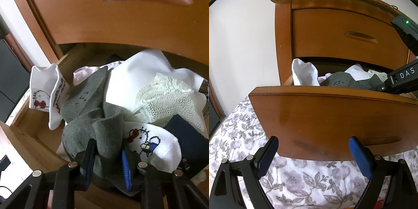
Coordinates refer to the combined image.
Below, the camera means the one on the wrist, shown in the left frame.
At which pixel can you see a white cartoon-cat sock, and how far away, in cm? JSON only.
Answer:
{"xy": [153, 142], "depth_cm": 10.4}

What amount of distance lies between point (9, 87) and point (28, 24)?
4.498 feet

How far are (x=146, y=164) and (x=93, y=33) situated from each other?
0.577 ft

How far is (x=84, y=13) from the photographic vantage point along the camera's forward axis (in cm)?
12.8

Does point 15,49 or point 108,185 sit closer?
point 108,185

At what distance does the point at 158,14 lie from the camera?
90 mm

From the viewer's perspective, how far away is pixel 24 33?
83.3cm

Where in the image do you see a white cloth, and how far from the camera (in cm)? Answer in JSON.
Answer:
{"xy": [135, 78], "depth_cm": 13.9}

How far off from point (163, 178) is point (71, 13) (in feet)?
0.71

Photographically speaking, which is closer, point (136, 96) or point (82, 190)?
point (82, 190)

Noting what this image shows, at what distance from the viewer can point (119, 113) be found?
4.40 inches

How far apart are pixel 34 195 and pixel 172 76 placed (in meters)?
0.19

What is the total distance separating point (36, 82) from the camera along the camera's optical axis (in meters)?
0.18

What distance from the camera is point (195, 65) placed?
19.3 centimetres

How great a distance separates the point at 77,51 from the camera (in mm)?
256

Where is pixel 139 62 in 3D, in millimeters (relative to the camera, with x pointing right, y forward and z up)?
(49, 154, 59)

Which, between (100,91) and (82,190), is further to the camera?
(100,91)

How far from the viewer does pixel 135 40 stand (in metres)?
0.14

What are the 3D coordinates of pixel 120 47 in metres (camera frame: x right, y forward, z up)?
(0.039, 0.271, 0.142)
